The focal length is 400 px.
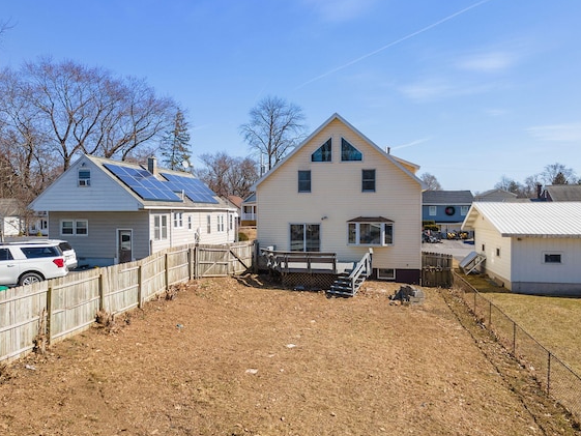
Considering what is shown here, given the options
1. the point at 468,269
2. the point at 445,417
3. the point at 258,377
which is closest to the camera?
the point at 445,417

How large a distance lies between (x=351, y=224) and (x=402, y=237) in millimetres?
2771

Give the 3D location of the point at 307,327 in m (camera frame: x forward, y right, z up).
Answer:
(12.83, 0.53, -3.50)

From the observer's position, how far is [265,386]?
8.14 meters

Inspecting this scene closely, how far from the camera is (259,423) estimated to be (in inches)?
263

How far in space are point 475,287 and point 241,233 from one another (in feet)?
105

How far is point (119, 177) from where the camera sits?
2249 cm

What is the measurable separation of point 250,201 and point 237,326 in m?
52.5

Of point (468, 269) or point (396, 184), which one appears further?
point (468, 269)

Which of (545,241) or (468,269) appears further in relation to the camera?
(468,269)

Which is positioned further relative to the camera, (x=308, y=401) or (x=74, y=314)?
(x=74, y=314)

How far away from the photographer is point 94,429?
6.23 metres

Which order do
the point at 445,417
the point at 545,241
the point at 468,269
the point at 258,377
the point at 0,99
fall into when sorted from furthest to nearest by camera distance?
the point at 468,269 → the point at 545,241 → the point at 0,99 → the point at 258,377 → the point at 445,417

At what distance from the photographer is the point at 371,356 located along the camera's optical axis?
10266 mm

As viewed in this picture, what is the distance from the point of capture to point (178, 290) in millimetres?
16130

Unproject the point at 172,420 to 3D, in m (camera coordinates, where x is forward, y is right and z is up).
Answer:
(6.64, -1.95, -3.36)

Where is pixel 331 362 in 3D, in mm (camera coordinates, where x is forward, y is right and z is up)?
(9702, 998, -3494)

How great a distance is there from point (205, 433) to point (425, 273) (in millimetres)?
17725

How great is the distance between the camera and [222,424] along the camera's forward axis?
658 cm

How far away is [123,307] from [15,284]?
5.99 m

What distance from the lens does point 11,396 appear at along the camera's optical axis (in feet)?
23.0

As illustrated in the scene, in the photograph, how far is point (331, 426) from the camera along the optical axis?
6696 millimetres

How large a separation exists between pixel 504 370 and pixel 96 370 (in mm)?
9484
